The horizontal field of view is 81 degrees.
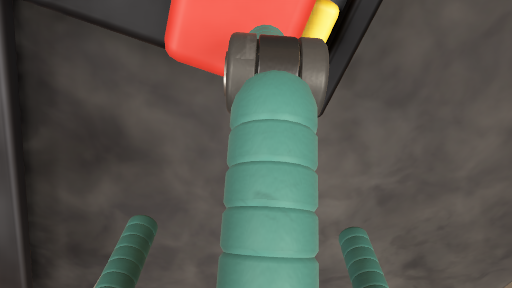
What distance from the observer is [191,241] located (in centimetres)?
30.0

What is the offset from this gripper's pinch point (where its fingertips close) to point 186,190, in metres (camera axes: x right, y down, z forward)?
(-0.060, 0.025, 0.134)

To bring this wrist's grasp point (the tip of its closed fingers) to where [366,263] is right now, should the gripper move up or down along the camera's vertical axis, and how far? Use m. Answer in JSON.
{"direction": "down", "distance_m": 0.034}

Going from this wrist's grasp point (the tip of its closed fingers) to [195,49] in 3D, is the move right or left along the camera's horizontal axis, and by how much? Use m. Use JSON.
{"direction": "left", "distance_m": 0.024}

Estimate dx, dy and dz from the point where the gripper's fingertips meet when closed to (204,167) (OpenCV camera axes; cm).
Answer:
(-4.2, 0.3, 12.0)

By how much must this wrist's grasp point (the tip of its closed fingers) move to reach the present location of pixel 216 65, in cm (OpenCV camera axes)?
(-1.6, -4.9, -0.3)

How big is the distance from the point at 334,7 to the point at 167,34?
7.0 centimetres

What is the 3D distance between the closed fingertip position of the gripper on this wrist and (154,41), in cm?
9.3

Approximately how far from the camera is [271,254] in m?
0.036

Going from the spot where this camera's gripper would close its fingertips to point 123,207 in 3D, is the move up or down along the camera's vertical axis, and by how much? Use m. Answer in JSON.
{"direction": "down", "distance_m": 0.042}

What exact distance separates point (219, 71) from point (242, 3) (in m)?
0.029

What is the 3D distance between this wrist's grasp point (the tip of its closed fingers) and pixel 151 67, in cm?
12.3

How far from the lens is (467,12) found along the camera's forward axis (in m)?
0.186

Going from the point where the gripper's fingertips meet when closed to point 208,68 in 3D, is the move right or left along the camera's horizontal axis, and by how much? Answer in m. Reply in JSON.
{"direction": "left", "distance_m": 0.019}

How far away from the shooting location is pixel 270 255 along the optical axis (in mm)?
36

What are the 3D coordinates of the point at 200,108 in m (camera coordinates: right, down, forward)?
(-0.041, -0.026, 0.221)

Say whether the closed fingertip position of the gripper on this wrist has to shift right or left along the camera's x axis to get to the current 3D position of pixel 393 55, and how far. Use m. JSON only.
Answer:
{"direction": "right", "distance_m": 0.093}

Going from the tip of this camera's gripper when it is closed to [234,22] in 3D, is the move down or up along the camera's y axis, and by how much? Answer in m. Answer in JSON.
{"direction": "up", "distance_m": 0.064}

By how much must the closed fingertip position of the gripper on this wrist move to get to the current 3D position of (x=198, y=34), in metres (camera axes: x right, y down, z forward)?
(-0.022, -0.060, -0.010)
